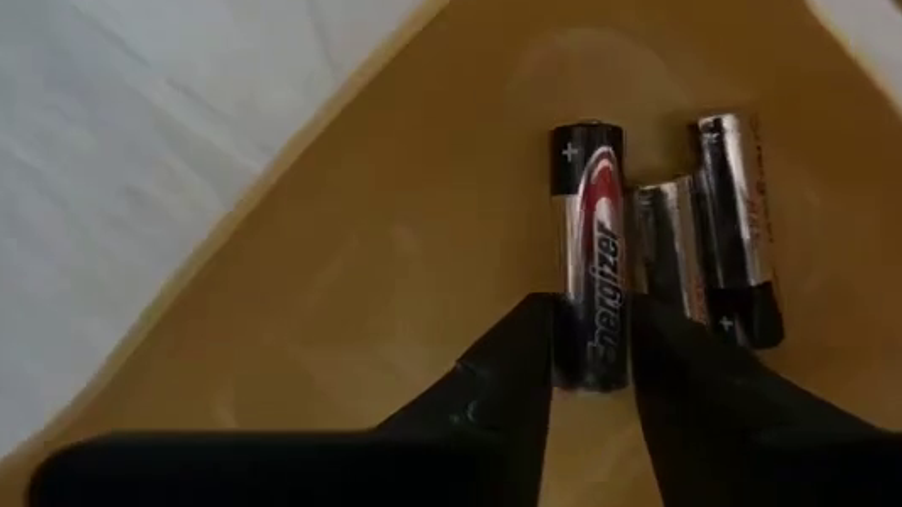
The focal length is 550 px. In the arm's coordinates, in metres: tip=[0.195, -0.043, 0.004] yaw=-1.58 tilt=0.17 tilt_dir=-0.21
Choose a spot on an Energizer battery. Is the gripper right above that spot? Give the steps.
Energizer battery: pixel (592, 252)
Going straight down, the gripper lands at: (588, 315)
Gap right in the image ≈ -0.001 m
Gap up in the image ≈ 0.015 m
Image right, in the arm's axes = (cos(yaw), sin(yaw)) = (cos(-1.58), sin(-1.58)) = (-0.009, -1.000)
Image up, in the arm's axes = (-sin(yaw), cos(yaw)) = (1.000, -0.009)
Move = gap right × image right + gap up × image up = -0.001 × (-0.009, -1.000) + 0.015 × (1.000, -0.009) = (0.015, 0.001) m
New position = tip + move = (0.195, -0.043) + (0.015, 0.001) = (0.210, -0.042) m
Distance to move = √(0.015² + 0.001²) = 0.015 m
Lined up (within 0.02 m)? 0.015 < 0.02, so yes
